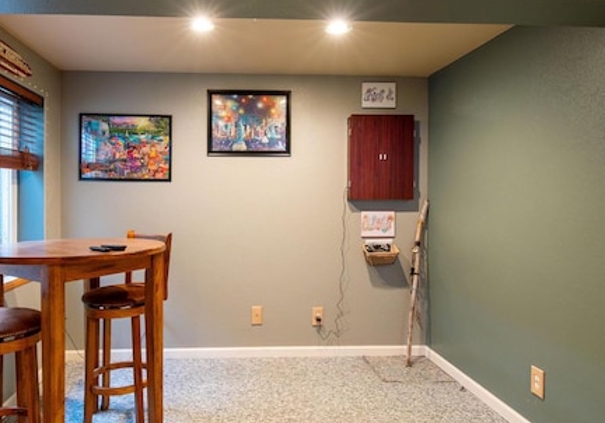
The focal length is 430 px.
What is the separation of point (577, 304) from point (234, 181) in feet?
7.51

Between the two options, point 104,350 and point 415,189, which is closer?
point 104,350

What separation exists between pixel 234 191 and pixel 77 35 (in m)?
1.44

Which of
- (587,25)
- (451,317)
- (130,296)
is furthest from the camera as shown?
(451,317)

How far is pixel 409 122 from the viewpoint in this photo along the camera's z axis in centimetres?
351

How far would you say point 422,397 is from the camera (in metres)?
2.72

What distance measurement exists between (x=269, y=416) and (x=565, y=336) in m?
1.54

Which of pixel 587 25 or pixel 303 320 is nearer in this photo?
pixel 587 25

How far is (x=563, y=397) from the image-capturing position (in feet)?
6.82

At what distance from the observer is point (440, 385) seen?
2.92 m

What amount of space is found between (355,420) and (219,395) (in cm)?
85

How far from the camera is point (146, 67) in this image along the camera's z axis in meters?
3.16

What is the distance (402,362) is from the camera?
334cm

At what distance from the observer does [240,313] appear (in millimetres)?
3341

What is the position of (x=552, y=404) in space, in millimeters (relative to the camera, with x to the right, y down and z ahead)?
(1196, 933, 2144)

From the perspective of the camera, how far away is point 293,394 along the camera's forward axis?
106 inches

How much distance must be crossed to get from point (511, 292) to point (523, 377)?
1.49 feet

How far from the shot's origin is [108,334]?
230 centimetres

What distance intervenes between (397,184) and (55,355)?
266 cm

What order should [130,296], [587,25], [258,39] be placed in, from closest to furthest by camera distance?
[587,25]
[130,296]
[258,39]

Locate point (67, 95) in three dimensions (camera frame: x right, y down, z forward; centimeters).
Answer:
(-176, -86, 318)

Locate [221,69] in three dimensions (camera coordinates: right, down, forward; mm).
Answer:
(-603, -1040, 3247)

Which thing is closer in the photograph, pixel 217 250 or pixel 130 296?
pixel 130 296
